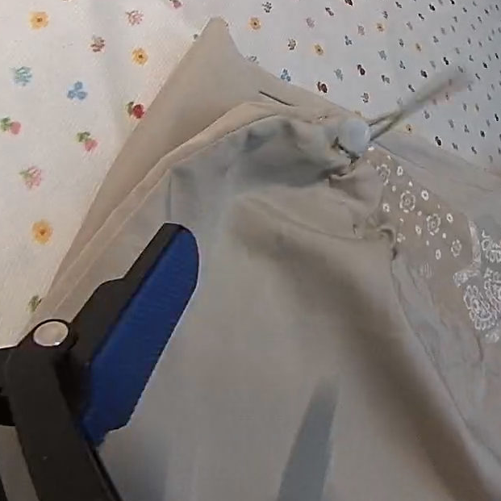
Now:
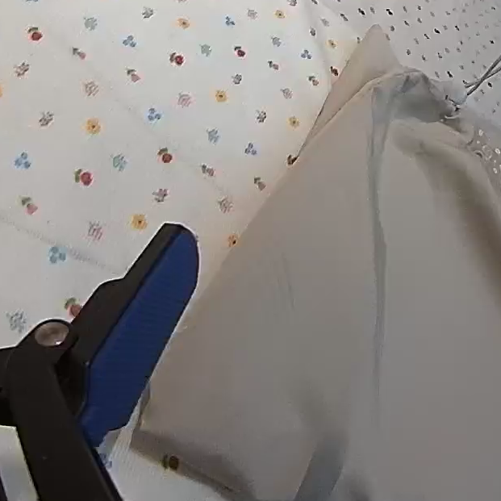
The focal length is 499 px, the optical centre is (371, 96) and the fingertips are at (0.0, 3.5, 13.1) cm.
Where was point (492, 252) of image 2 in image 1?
[394, 393]
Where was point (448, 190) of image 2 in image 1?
[328, 312]
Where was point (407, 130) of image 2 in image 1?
[258, 210]
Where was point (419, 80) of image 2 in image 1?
[275, 131]
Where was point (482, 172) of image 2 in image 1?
[386, 269]
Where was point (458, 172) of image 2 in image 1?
[343, 284]
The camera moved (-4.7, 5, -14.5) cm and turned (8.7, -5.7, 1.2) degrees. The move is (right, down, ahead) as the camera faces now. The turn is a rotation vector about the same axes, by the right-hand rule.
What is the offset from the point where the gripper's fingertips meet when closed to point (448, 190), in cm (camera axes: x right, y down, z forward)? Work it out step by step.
Match in image 1: (328, 312)
Lens distortion: large, but it has little effect on this depth
With the camera's turn undone = (328, 312) rotated by (-8.7, 5.7, -1.2) degrees = (382, 409)
Parallax in y = 409 - 190 = 219 px
Pixels from centre = 409 - 96 = 313 px
Depth = (focal length * move down - pixels from centre * move ahead) / parallax = (499 * 5 - 313 * (-14.5)) / 219 = (2495 - (-4538.5)) / 219 = 7033.5 / 219 = 32.1 cm
Right of the camera: about 5.1 cm
Down from the camera: about 6.2 cm
Offset = (right, down, depth) - fingertips = (5.1, 6.2, 32.1) - (0.0, 3.5, 13.1) = (5.1, 2.7, 19.0) cm
Would the fingertips close on that exact spot? no
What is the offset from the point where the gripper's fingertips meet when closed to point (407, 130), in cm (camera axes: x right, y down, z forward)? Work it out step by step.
Match in image 1: (258, 210)
Lens distortion: small
With the camera's turn undone = (258, 210) rotated by (-8.7, 5.7, -1.2) degrees = (308, 292)
Parallax in y = 292 - 130 = 162 px
Pixels from centre = 292 - 96 = 196 px
Depth = (focal length * move down - pixels from centre * move ahead) / parallax = (499 * 5 - 196 * (-14.5)) / 162 = (2495 - (-2842)) / 162 = 5337 / 162 = 32.9 cm
Right of the camera = (x - centre x) * depth / focal length = (407 - 371) * 32.9 / 499 = 2.4 cm
Down from the camera = (y - centre y) * depth / focal length = (130 - 96) * 32.9 / 499 = 2.2 cm
Offset = (right, down, depth) - fingertips = (2.4, 2.2, 32.9) - (0.0, 3.5, 13.1) = (2.4, -1.3, 19.8) cm
Would the fingertips close on that exact spot? no
